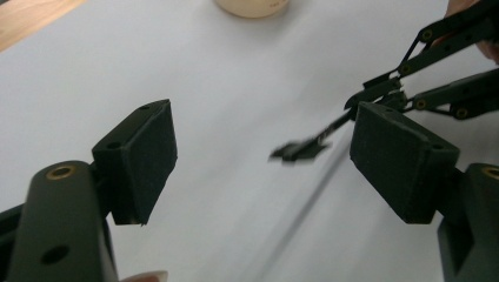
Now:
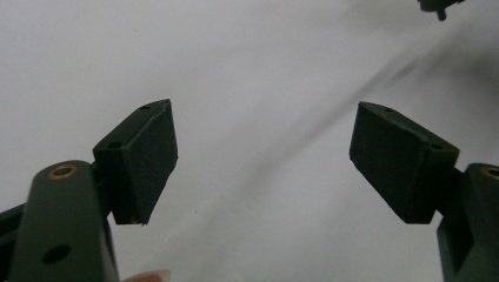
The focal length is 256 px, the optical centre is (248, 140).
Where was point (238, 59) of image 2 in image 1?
[202, 164]
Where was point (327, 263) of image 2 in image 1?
out of view
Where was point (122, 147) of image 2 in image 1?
on the gripper
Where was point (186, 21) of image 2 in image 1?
hidden
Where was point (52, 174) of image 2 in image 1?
on the gripper
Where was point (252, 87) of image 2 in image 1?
[219, 193]
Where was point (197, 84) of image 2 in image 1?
[167, 200]
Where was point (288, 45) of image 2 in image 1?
[249, 138]
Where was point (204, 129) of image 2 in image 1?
[179, 250]
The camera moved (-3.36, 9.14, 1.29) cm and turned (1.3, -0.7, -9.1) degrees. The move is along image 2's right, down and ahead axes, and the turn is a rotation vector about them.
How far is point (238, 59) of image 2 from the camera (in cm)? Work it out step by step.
Same point in image 1: (202, 164)
Lens distortion: small
With the camera's turn undone = (202, 164) rotated by (-1.3, 0.7, 9.1) degrees = (201, 162)
Disparity in y = 162 - 59 = 103 px
Pixels from centre = 162 - 140 = 22 px
Depth = (focal length × move down - pixels from centre × move ahead) / disparity = (256 × 9.14 - 22 × 1.29) / 103 = (2339.84 - 28.38) / 103 = 2311.46 / 103 = 22.4 cm
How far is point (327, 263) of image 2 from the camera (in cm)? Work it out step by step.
Same point in image 1: out of view, so can't triangulate
Estimated depth ≈ 16.0 cm
